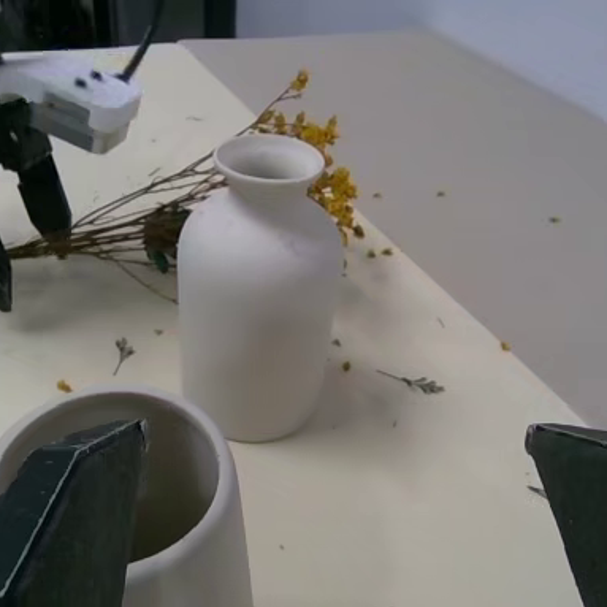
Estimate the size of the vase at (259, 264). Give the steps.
Real size ≈ 14.4 cm
Endpoints: (259, 135), (259, 441)
Size in pixels = 441 - 135 = 306 px
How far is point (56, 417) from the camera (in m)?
0.162
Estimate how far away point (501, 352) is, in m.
0.402
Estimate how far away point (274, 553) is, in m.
0.275
